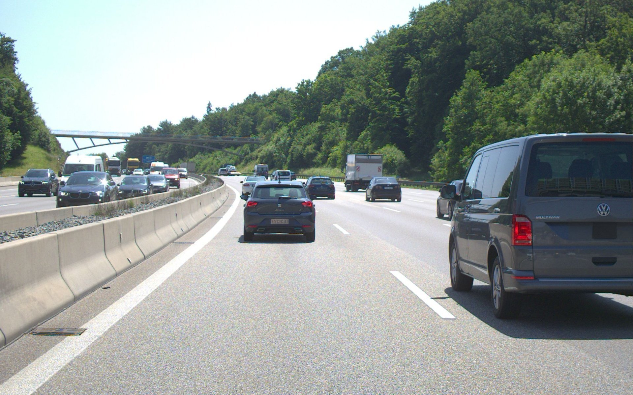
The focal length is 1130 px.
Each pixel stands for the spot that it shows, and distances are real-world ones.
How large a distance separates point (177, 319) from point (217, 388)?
403 cm

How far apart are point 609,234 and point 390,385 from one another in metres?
2.86

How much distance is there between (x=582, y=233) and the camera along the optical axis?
10.0 metres

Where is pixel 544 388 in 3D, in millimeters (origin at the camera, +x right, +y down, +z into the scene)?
(1659, 1400, 8143)

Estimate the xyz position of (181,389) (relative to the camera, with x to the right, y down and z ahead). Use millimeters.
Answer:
(-963, 1410, 8166)

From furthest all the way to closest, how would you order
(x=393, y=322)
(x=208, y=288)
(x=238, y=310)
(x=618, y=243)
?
1. (x=208, y=288)
2. (x=238, y=310)
3. (x=393, y=322)
4. (x=618, y=243)

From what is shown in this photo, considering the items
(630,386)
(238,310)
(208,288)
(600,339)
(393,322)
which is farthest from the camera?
(208,288)

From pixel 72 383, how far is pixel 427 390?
104 inches

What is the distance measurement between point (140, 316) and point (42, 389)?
423 cm

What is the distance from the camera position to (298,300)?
1415 cm

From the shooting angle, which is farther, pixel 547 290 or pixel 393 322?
pixel 393 322

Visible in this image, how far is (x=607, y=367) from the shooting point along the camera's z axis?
9225 mm

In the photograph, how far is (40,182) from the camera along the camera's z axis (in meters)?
72.2

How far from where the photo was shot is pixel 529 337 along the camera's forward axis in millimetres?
10839

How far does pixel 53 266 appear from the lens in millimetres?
12424

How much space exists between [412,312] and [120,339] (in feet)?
12.4

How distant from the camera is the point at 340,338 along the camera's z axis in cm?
1086

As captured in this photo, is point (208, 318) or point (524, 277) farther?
point (208, 318)

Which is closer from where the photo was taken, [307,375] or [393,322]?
[307,375]

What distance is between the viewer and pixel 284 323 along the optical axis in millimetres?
12093

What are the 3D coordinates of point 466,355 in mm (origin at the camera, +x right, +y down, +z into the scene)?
(1317, 1398, 9777)

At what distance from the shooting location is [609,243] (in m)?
10.1

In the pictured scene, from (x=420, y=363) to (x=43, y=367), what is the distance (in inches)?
121
